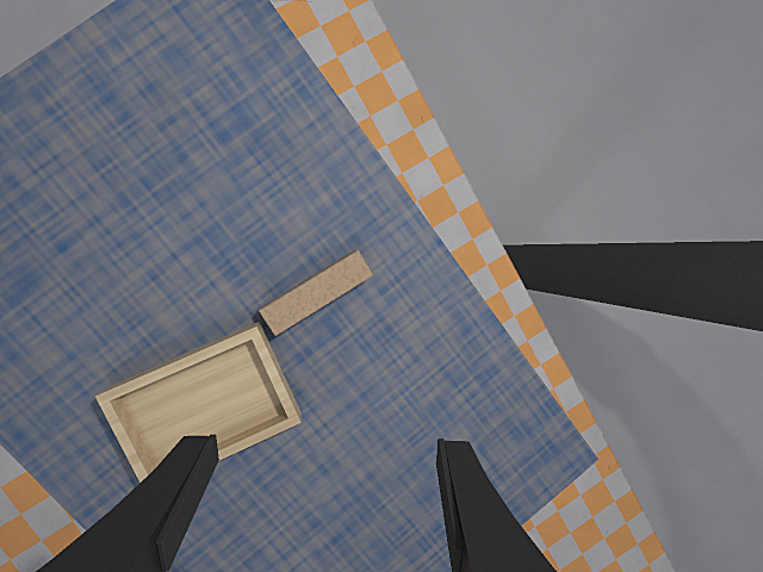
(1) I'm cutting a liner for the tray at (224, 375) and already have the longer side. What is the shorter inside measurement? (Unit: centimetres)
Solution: 6.5
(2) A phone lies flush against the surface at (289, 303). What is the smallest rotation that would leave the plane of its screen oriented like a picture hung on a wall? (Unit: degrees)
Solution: 89
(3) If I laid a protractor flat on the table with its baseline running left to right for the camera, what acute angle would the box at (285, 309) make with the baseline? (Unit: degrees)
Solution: 31
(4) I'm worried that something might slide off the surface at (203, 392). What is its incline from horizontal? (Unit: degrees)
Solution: 0
